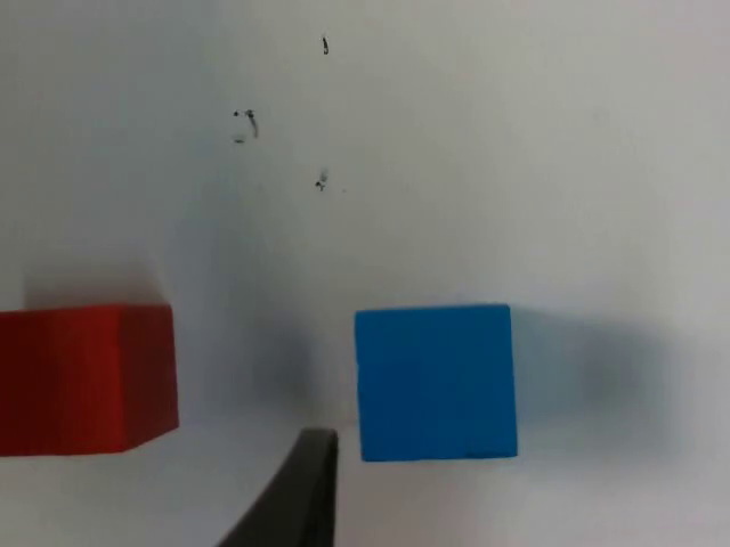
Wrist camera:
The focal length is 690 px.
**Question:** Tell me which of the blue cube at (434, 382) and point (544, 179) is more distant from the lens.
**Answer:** point (544, 179)

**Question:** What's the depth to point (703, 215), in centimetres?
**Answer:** 26.3 centimetres

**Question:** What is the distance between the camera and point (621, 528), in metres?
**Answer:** 0.262 metres

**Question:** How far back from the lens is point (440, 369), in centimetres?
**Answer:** 22.1 centimetres

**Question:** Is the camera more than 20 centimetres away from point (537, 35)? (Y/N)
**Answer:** Y

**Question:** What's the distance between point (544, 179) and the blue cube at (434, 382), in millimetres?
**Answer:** 99 millimetres

